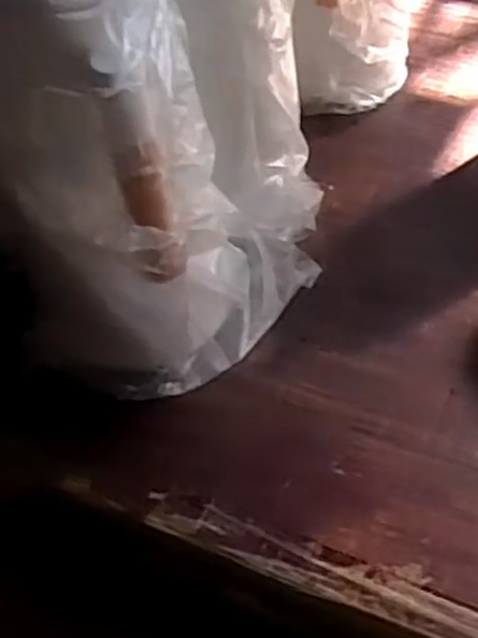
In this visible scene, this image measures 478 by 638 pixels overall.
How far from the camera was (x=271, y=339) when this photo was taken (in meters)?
0.551

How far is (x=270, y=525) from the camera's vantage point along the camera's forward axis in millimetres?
450

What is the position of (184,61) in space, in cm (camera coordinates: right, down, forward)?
(-2.9, -14.0, 45.2)

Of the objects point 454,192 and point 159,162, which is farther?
point 454,192

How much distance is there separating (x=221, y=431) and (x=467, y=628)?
0.188 m

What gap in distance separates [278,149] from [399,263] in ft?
0.403

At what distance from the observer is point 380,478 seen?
464 millimetres

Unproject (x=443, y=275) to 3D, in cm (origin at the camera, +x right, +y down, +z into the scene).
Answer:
(15.4, -3.3, 59.5)

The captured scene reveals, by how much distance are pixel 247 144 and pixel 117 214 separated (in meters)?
0.182

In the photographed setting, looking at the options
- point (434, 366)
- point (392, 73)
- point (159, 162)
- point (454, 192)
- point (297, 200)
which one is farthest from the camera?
point (392, 73)

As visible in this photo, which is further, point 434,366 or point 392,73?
point 392,73

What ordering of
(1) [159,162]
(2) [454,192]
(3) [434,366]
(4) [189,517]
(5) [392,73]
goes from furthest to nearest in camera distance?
(5) [392,73] > (2) [454,192] > (3) [434,366] > (4) [189,517] > (1) [159,162]

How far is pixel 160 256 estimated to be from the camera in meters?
0.420

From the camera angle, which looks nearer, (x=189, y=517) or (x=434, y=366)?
(x=189, y=517)

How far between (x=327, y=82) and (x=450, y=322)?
262mm

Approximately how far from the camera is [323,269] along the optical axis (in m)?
0.595

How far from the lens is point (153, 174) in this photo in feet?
1.333

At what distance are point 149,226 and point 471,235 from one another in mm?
300

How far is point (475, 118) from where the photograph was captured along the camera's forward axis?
0.708 m

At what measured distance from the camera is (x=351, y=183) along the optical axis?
659 millimetres

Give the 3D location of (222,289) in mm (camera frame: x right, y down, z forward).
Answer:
(-9, -18, 517)

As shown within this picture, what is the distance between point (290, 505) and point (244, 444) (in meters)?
0.053

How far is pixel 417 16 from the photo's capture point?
2.731 ft
